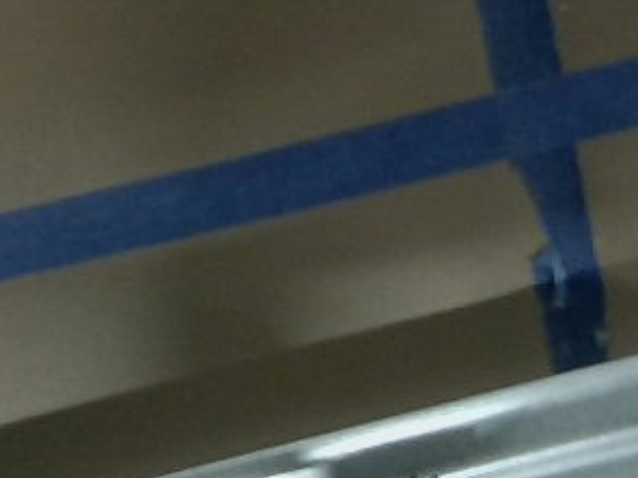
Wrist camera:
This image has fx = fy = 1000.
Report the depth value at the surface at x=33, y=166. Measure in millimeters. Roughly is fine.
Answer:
149
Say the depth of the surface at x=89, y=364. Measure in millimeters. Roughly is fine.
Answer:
155
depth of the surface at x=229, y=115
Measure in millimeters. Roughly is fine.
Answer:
146
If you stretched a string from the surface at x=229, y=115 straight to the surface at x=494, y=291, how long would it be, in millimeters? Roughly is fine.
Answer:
48
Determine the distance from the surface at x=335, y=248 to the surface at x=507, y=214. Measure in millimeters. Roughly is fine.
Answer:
26
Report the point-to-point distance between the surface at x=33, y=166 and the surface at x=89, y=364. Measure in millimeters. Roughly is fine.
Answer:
31
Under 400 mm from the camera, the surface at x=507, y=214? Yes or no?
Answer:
yes
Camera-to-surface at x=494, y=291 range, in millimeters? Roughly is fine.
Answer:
151
